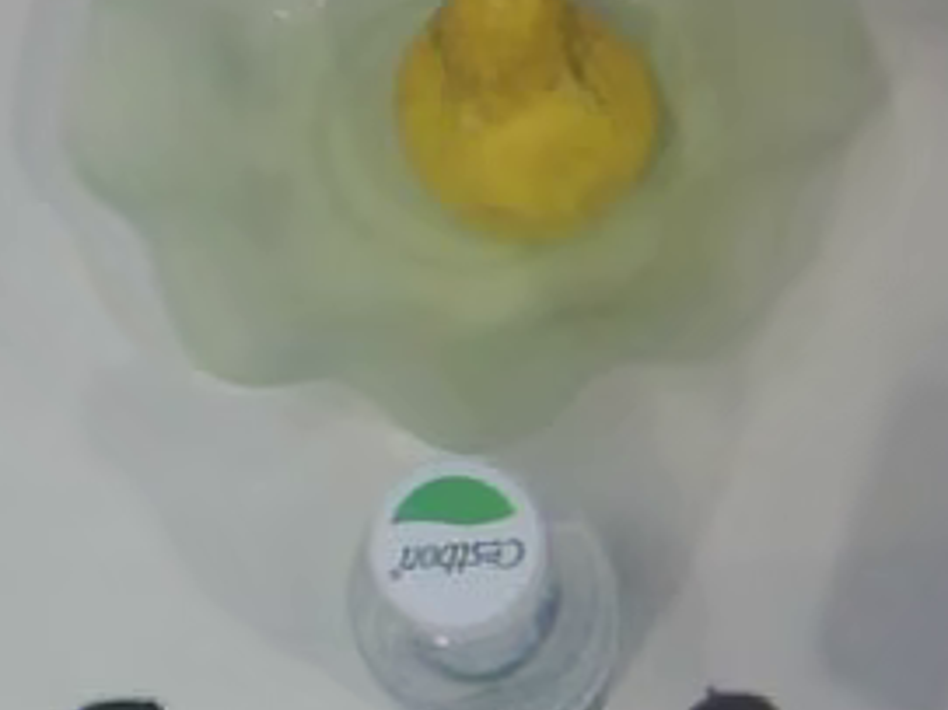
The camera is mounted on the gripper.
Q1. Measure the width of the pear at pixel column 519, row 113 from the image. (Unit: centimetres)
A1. 7.2 cm

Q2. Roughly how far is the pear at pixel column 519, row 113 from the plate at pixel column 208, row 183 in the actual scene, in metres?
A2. 0.097 m

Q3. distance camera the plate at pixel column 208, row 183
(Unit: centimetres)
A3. 49.1 cm

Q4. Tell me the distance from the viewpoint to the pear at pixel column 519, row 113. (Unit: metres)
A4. 0.448 m

